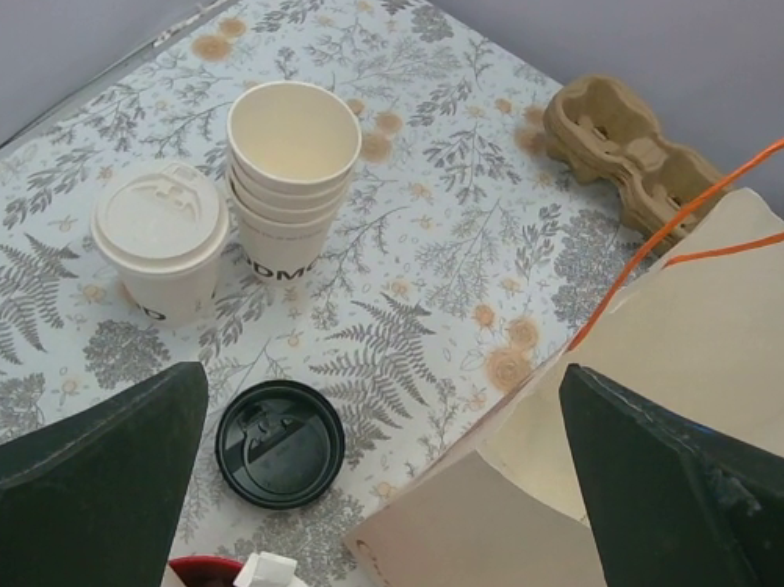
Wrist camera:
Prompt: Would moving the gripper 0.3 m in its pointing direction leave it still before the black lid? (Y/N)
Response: N

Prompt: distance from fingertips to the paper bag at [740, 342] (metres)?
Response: About 0.229 m

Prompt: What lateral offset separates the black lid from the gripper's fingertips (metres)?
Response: Left: 0.078 m

